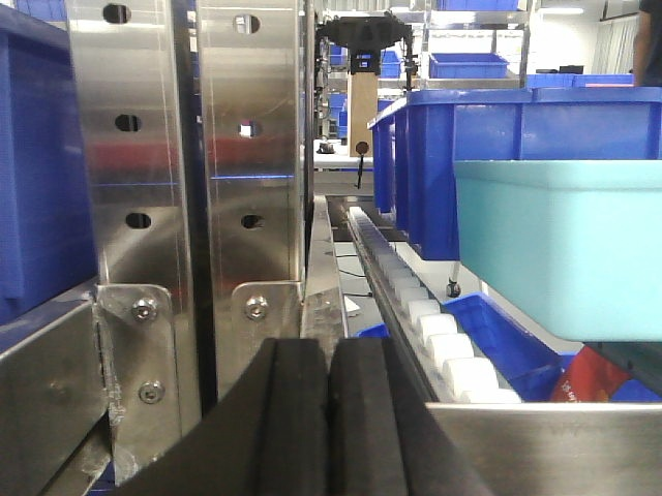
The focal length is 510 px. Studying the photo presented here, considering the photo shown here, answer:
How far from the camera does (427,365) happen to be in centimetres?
28.7

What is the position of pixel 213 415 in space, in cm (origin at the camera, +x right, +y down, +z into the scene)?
(-1.7, 3.1, 8.4)

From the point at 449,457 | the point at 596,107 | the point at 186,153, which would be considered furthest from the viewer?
the point at 596,107

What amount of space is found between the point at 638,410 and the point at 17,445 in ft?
0.899

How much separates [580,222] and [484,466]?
0.492 feet

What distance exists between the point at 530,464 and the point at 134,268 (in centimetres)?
19.5

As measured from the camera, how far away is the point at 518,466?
0.676ft

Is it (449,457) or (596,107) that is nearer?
(449,457)

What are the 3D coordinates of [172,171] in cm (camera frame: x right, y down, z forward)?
(-7.1, -2.6, 24.6)

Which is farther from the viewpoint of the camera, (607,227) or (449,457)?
(607,227)

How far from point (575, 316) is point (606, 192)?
7.5 centimetres

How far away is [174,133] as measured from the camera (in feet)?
0.785

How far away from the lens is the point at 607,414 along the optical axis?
20.0 centimetres

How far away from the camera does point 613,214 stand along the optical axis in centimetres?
28.0

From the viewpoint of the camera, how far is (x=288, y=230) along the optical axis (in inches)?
10.78

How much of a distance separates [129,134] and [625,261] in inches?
10.70

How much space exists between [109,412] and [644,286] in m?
0.309

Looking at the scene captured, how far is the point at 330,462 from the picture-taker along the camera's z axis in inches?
3.07

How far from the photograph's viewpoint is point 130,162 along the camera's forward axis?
0.254m

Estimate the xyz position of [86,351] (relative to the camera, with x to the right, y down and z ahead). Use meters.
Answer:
(-0.135, 0.073, 0.298)

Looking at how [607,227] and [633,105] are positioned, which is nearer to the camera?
[607,227]

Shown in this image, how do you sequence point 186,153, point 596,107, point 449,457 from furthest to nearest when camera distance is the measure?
point 596,107 → point 186,153 → point 449,457

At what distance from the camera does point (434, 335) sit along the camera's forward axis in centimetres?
30.7
